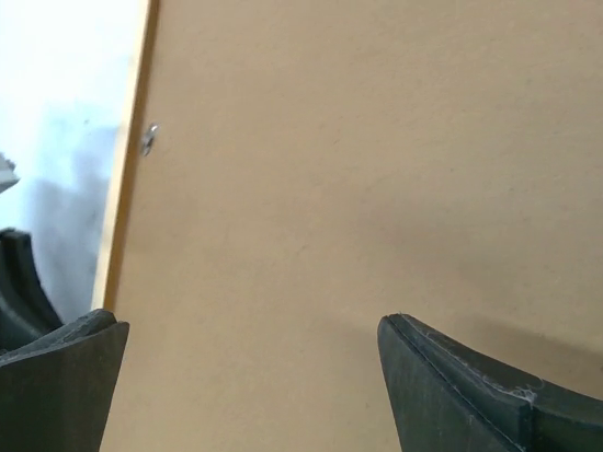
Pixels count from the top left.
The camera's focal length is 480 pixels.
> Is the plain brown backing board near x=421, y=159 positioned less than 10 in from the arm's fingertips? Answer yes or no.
Yes.
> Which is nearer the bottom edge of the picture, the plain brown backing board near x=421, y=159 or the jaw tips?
The jaw tips.
